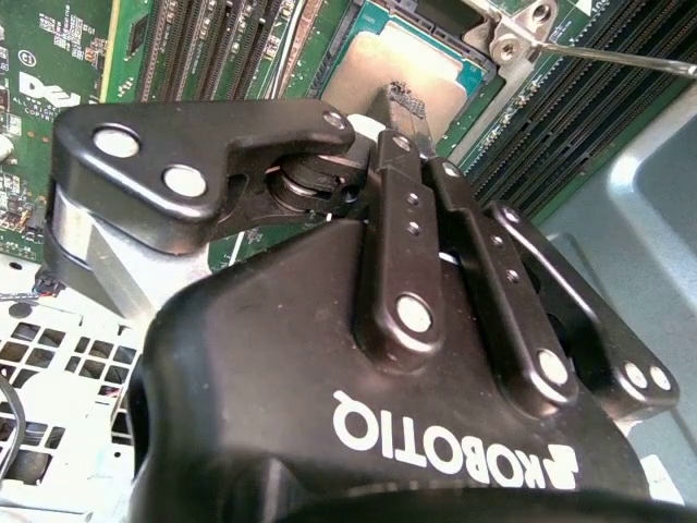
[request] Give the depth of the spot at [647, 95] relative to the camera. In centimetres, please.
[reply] Somewhere near 14.9 cm.
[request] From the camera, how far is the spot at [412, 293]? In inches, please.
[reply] Maybe 2.6 in.
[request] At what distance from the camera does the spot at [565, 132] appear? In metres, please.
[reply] Looks like 0.158 m.
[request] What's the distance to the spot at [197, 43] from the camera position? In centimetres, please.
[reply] About 13.3 cm from the camera.
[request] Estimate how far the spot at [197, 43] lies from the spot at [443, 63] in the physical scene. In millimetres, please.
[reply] Around 77 mm.
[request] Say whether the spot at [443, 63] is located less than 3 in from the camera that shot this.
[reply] nope
